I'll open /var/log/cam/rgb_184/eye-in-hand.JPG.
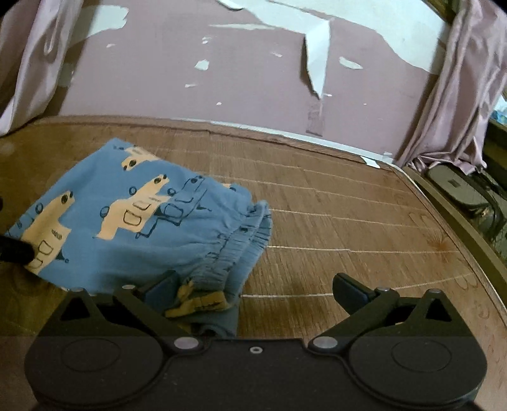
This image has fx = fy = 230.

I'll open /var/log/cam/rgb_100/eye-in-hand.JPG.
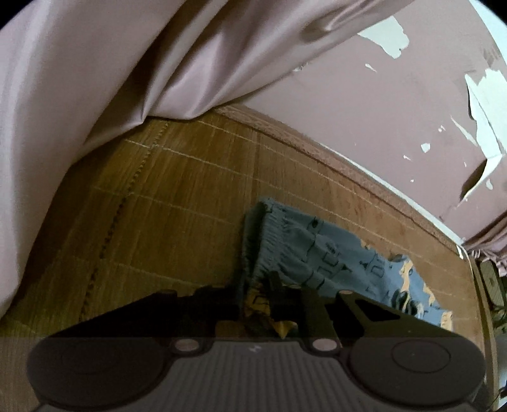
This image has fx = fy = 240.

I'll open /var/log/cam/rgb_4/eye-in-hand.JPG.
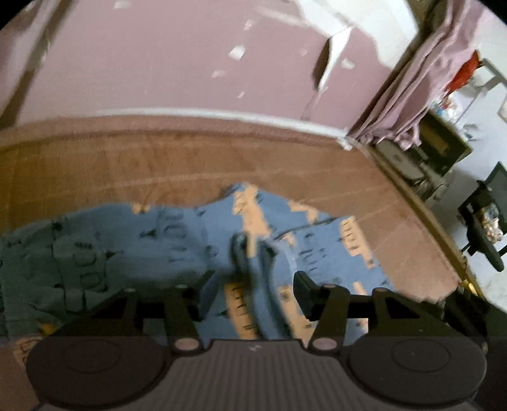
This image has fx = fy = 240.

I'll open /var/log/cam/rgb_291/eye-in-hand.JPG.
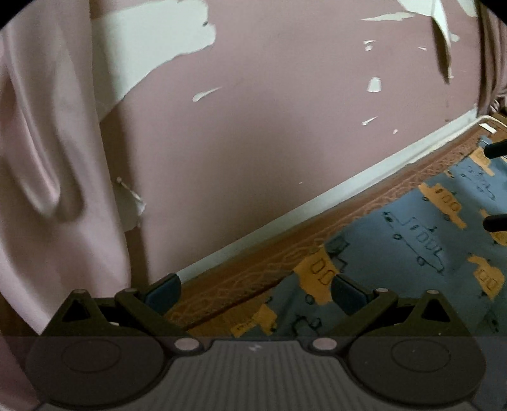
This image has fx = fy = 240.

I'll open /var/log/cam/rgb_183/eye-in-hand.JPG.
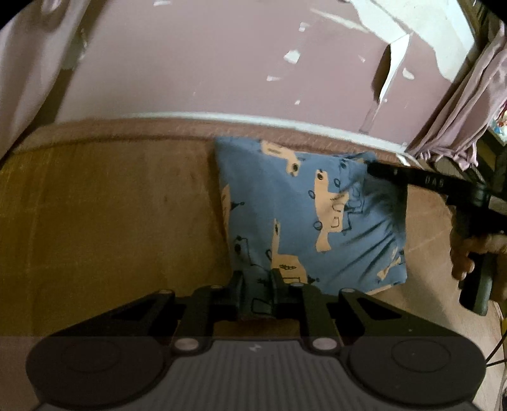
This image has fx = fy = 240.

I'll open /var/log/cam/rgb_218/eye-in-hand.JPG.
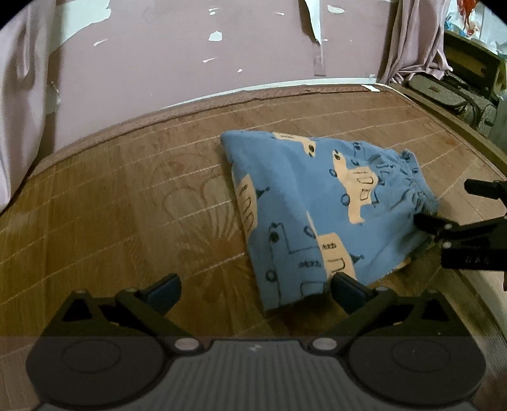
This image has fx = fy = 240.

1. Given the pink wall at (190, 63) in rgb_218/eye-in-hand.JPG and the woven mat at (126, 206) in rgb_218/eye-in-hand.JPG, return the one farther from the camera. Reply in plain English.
That's the pink wall.
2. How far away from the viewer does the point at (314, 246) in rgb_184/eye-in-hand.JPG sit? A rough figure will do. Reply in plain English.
Around 24 centimetres.
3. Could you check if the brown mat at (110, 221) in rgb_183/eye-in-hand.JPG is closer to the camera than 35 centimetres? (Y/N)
Y
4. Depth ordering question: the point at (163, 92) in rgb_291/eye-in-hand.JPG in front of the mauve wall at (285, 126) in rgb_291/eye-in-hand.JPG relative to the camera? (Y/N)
Y
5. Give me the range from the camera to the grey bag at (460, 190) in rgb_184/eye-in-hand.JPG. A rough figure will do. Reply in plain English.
Its depth is about 43 centimetres.
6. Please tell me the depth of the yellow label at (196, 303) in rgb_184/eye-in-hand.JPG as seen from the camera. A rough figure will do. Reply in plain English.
Roughly 12 centimetres.
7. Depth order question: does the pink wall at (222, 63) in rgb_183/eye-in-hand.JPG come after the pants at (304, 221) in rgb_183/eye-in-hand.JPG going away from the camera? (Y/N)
Y
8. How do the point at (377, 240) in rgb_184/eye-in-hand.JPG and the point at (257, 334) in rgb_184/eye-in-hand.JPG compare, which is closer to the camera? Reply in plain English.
The point at (257, 334) in rgb_184/eye-in-hand.JPG is closer to the camera.
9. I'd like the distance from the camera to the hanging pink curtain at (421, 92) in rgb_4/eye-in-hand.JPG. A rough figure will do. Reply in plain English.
57 centimetres or so.
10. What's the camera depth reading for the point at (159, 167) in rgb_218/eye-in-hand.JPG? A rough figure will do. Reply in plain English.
Close to 26 centimetres.
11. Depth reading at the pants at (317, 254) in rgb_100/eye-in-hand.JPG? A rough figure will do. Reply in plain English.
21 centimetres.
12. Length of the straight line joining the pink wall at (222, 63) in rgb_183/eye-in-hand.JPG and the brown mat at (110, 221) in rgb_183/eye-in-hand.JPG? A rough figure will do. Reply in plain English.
Roughly 26 centimetres.
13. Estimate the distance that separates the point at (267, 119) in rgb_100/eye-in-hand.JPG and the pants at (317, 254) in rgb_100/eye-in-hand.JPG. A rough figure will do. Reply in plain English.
Around 20 centimetres, point to point.
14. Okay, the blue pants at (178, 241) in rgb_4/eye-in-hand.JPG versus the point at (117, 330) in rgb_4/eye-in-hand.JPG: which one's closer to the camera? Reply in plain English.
The point at (117, 330) in rgb_4/eye-in-hand.JPG, it seems.
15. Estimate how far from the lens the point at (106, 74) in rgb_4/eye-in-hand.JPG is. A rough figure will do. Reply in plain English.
22 centimetres from the camera.
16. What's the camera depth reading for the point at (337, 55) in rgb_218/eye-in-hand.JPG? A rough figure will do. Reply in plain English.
Roughly 50 centimetres.
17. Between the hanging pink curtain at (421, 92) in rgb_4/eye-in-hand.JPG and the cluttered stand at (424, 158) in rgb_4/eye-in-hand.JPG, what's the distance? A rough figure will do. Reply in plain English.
~27 centimetres
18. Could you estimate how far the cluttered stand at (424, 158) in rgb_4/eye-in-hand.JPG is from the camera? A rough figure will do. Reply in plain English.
That's 73 centimetres.
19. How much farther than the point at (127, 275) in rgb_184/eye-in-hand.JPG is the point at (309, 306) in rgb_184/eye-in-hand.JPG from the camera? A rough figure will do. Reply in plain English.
6 centimetres, approximately.
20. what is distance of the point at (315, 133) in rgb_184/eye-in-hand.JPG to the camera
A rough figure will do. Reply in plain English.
Looks like 54 centimetres.
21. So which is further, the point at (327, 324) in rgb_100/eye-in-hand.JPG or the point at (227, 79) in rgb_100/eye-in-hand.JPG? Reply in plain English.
Farther: the point at (227, 79) in rgb_100/eye-in-hand.JPG
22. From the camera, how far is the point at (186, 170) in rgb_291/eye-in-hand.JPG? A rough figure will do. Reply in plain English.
23 centimetres from the camera.
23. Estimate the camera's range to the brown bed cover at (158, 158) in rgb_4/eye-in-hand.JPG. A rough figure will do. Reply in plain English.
Approximately 24 centimetres.
